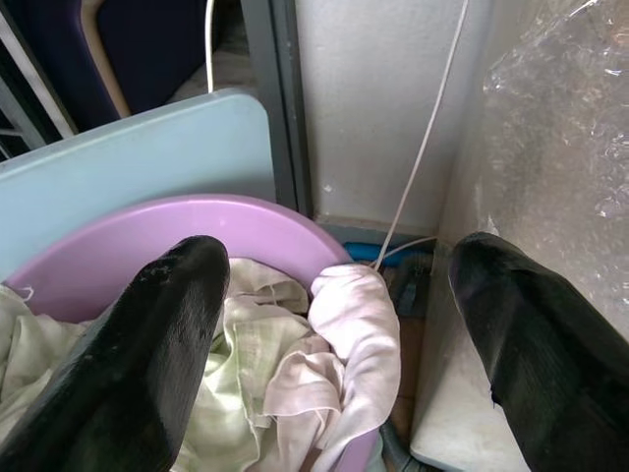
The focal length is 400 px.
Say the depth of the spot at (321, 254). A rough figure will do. 354 millimetres
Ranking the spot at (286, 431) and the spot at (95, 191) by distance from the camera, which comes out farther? The spot at (95, 191)
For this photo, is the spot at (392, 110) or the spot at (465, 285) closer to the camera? The spot at (465, 285)
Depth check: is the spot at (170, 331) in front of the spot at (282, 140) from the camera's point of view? Yes
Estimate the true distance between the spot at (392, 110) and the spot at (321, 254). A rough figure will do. 547 millimetres
